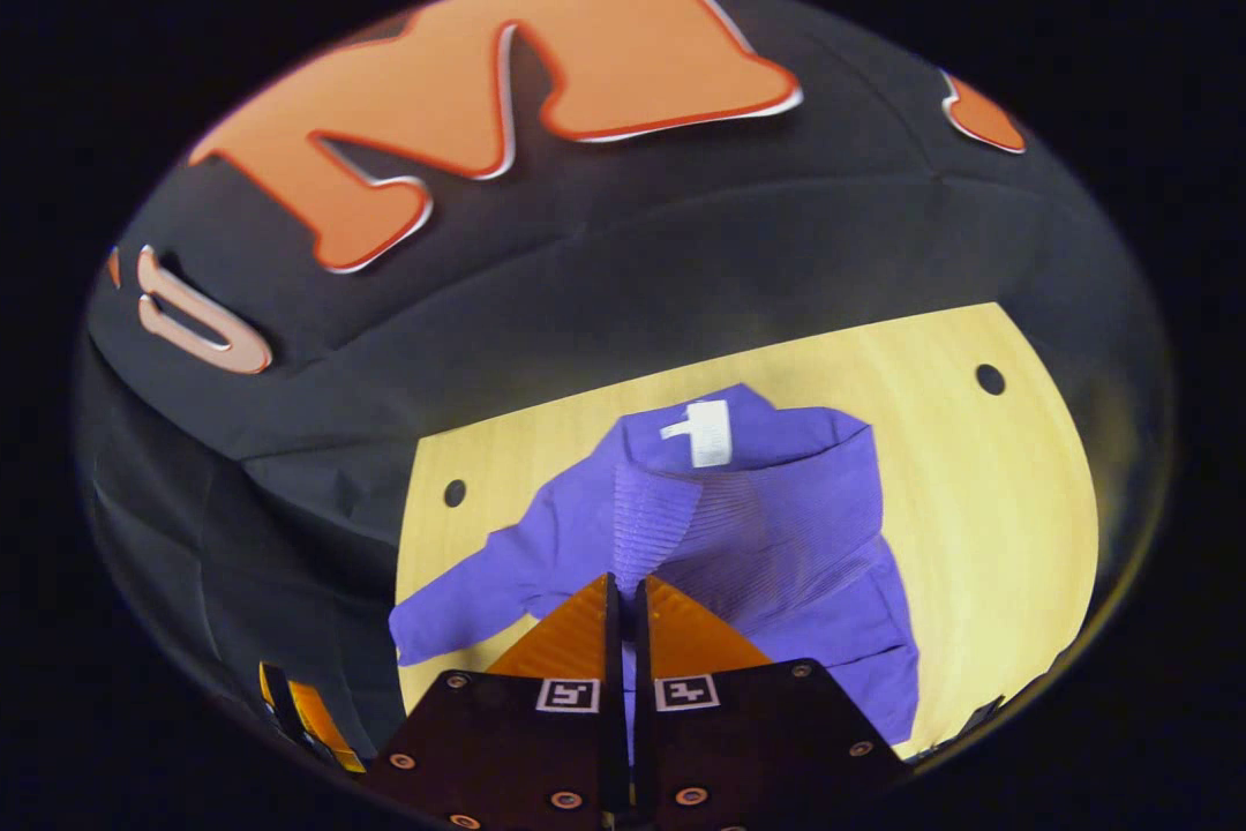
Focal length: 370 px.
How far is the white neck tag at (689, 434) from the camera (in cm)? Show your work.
True size ≈ 8.6 cm
Edge pixels: (662, 437), (730, 432)
Size in the image = √((730 − 662)² + (437 − 432)²) = 68 px
Depth = focal length × true size / size in the image = 370 × 8.6 / 68 = 46.8 cm
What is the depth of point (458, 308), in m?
0.31
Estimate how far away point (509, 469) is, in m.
0.56
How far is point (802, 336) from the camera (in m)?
0.45
